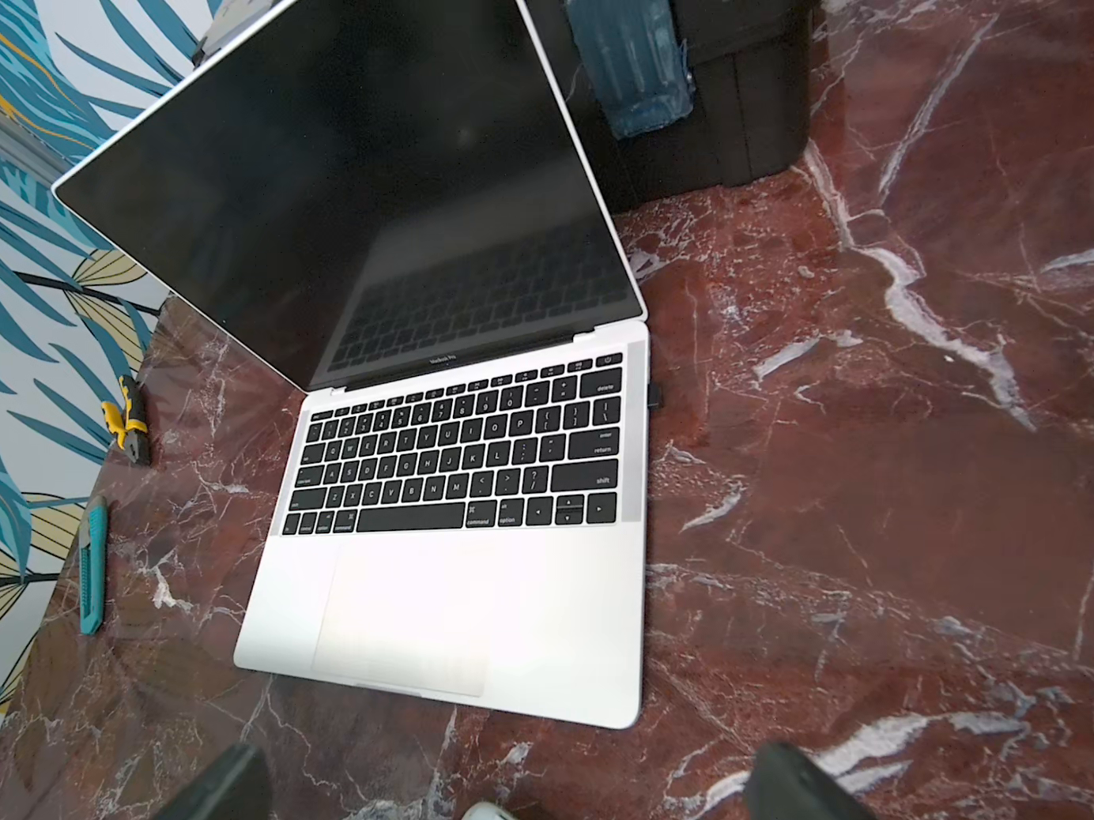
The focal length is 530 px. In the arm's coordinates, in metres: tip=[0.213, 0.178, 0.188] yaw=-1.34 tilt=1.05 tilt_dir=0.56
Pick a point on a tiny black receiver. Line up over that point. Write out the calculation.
Tiny black receiver: pixel (654, 395)
Where the gripper would land: (712, 773)
Error right in the picture ≈ 0.001 m
Error up in the picture ≈ 0.178 m
Picture right, in the arm's axes = (cos(yaw), sin(yaw)) = (cos(-1.34), sin(-1.34)) = (0.229, -0.973)
Picture up, in the arm's axes = (-sin(yaw), cos(yaw)) = (0.973, 0.229)
Move = error right * picture right + error up * picture up = 0.001 * (0.229, -0.973) + 0.178 * (0.973, 0.229) = (0.173, 0.040) m
New position = tip + move = (0.213, 0.178) + (0.173, 0.040) = (0.386, 0.218) m
Length of the move = sqrt(0.173^2 + 0.040^2) = 0.178 m
Lined up already (within 0.02 m)? 0.178 >= 0.02, so no
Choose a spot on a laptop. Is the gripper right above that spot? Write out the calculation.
Laptop: pixel (458, 623)
Where the gripper would land: (712, 773)
Error right in the picture ≈ -0.128 m
Error up in the picture ≈ 0.071 m
Picture right, in the arm's axes = (cos(yaw), sin(yaw)) = (cos(-1.34), sin(-1.34)) = (0.229, -0.973)
Picture up, in the arm's axes = (-sin(yaw), cos(yaw)) = (0.973, 0.229)
Move = error right * picture right + error up * picture up = -0.128 * (0.229, -0.973) + 0.071 * (0.973, 0.229) = (0.040, 0.141) m
New position = tip + move = (0.213, 0.178) + (0.040, 0.141) = (0.253, 0.319) m
Length of the move = sqrt(0.040^2 + 0.141^2) = 0.147 m
Lined up (within 0.02 m)? 0.147 >= 0.02, so no
